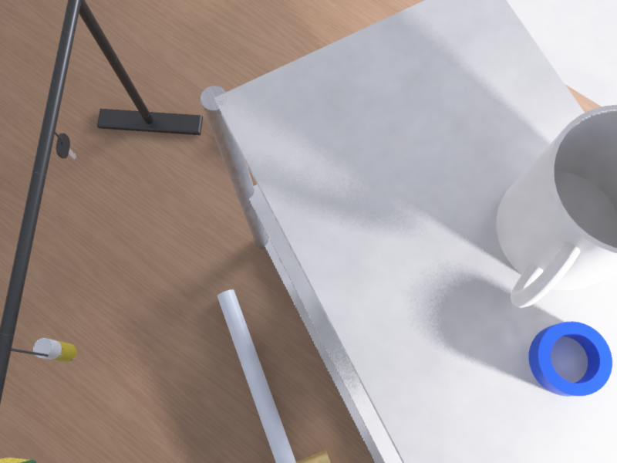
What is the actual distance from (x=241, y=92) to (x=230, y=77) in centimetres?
53.0

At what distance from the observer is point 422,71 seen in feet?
1.58

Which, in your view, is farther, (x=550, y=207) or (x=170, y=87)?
(x=170, y=87)

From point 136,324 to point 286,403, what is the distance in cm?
24.1

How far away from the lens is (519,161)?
0.46 metres

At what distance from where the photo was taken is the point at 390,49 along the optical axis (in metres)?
0.49

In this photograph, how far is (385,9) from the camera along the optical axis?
39.90 inches

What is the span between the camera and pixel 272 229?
67.5 centimetres

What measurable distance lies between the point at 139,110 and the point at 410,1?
474 millimetres

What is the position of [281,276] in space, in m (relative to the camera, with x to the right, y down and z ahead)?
(-0.038, 0.064, 0.882)

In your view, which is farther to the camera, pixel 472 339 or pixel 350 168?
pixel 350 168

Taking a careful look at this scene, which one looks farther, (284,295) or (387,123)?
(284,295)

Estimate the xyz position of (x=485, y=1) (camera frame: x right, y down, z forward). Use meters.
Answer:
(0.142, -0.185, 0.496)

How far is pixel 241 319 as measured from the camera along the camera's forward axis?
862 mm

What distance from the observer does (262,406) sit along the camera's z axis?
2.713ft

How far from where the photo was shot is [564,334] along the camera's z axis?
0.41 m

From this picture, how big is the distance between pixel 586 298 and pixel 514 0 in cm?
170.1
